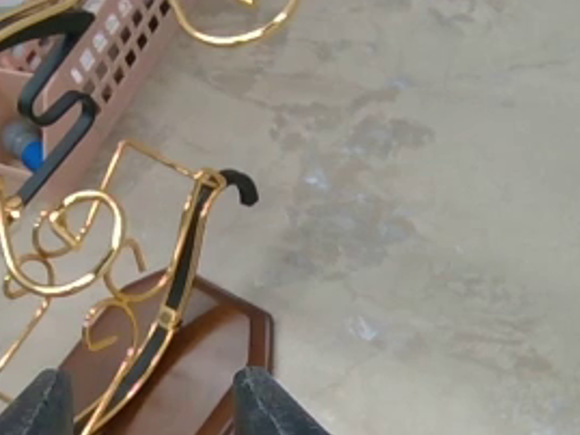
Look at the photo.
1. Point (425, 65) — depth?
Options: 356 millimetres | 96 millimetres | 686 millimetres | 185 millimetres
686 millimetres
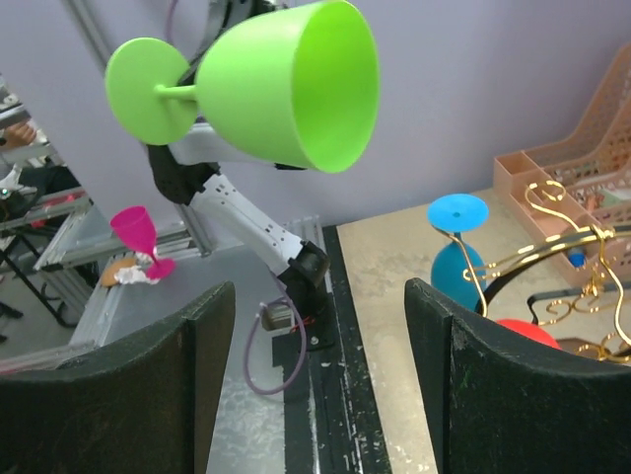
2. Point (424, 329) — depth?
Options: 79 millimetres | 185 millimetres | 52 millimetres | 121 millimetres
121 millimetres
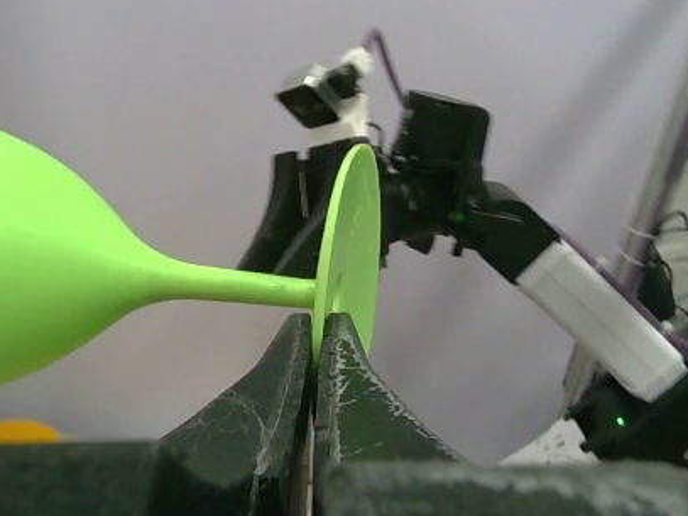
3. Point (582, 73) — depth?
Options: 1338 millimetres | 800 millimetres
800 millimetres
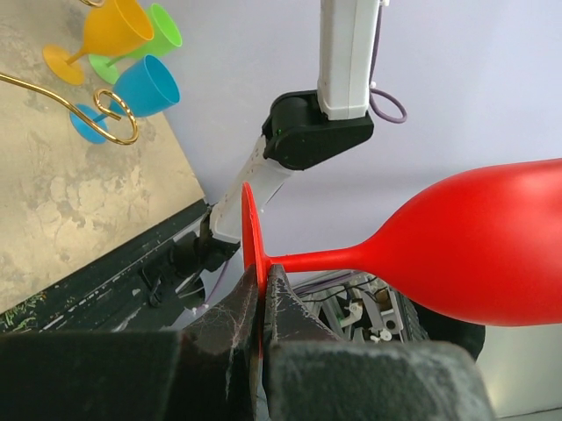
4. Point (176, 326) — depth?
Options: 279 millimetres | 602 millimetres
602 millimetres
